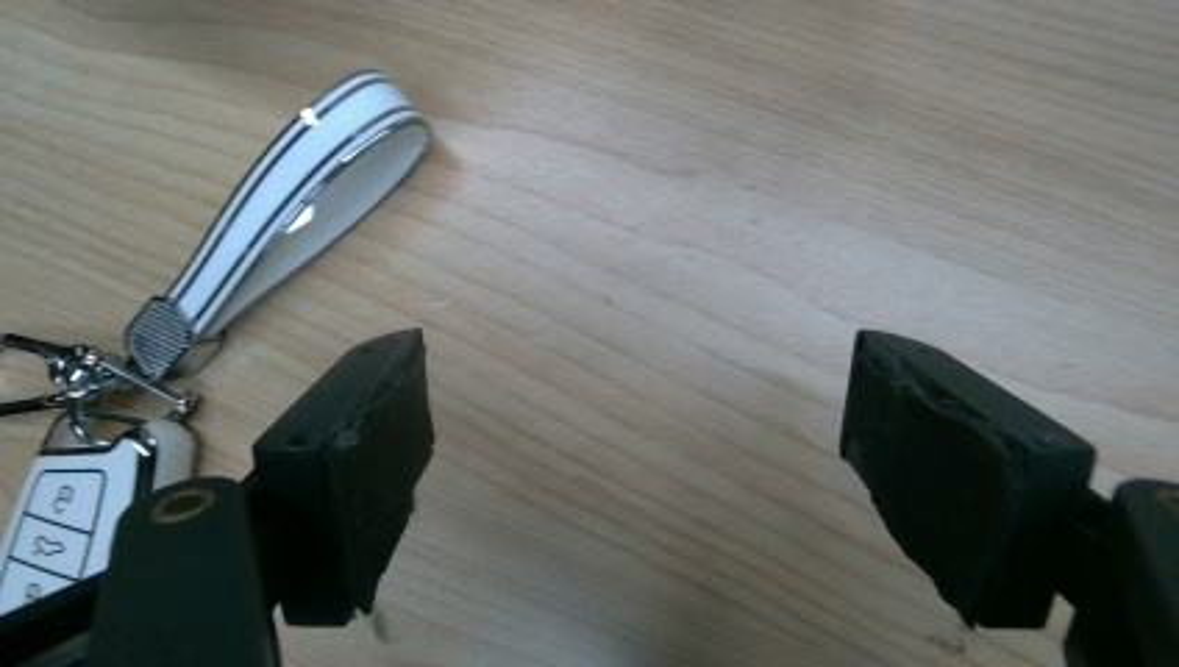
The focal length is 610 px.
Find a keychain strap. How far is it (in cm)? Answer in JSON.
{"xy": [346, 151], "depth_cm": 12.7}
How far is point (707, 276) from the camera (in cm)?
13.4
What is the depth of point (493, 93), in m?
0.145
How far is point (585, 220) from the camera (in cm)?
13.9
